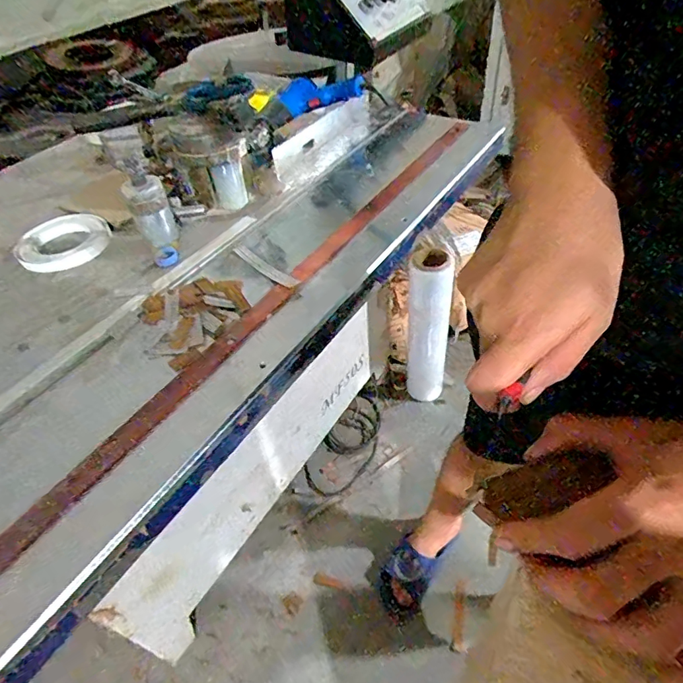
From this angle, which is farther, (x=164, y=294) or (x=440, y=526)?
(x=440, y=526)

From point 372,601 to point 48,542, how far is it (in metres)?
0.86

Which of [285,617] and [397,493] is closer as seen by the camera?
[285,617]

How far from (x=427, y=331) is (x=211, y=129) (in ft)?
2.59

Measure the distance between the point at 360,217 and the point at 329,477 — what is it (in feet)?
2.67

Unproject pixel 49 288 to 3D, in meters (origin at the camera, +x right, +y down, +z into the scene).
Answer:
(-0.413, -0.075, 0.671)

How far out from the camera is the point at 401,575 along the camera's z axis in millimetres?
1118

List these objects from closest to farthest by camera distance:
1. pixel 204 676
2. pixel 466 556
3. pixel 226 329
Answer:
pixel 226 329 < pixel 204 676 < pixel 466 556

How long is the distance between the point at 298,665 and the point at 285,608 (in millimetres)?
116

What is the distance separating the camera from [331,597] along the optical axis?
1106mm

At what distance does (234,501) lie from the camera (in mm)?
1052

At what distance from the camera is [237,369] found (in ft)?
1.84

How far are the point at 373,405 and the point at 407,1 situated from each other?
1056 mm

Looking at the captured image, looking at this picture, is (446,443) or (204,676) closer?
(204,676)

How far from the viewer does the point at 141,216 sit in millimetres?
646

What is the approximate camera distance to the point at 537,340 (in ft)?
0.94

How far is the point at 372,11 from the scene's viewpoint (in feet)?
3.29

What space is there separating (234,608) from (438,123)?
121.0 centimetres

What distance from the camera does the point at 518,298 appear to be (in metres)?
0.29

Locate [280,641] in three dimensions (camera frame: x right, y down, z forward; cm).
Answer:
(-13.5, 66.3, 104.9)

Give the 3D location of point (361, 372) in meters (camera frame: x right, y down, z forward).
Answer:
(0.059, 0.092, 1.395)

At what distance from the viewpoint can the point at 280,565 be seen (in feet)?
3.79

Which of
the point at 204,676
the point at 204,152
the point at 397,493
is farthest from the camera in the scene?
the point at 397,493
